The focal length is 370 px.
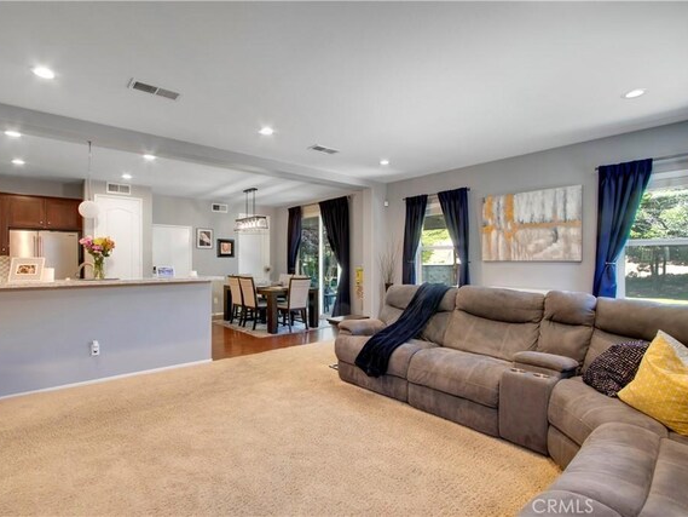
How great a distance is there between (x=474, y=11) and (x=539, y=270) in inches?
146

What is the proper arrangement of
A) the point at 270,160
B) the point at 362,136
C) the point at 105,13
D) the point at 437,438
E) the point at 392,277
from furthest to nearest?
1. the point at 392,277
2. the point at 270,160
3. the point at 362,136
4. the point at 437,438
5. the point at 105,13

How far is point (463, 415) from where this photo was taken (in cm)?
282

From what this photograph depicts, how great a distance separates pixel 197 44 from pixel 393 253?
494 cm

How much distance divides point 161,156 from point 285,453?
12.1 feet

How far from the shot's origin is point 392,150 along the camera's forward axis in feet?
16.1

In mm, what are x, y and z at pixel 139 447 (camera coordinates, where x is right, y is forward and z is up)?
(-1365, 2431, -1257)

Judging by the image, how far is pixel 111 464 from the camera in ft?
7.29

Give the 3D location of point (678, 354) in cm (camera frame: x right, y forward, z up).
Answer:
(192, 222, -55)

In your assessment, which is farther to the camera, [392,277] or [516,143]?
[392,277]

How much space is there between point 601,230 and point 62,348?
594 cm

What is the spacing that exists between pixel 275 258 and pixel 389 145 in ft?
18.9

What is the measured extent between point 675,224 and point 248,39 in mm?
4654

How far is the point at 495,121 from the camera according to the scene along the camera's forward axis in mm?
3941

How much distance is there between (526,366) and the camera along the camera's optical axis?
267 centimetres

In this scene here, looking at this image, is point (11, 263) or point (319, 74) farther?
point (11, 263)

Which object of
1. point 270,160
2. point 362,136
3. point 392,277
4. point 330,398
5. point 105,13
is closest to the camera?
point 105,13

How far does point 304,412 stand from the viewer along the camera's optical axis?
3.05 m

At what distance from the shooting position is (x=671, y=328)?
2.50 metres

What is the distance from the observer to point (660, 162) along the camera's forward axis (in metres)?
4.11

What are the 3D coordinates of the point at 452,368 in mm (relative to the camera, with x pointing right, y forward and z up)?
(838, 2918, -852)

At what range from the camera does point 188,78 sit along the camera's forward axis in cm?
288

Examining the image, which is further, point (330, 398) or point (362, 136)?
point (362, 136)
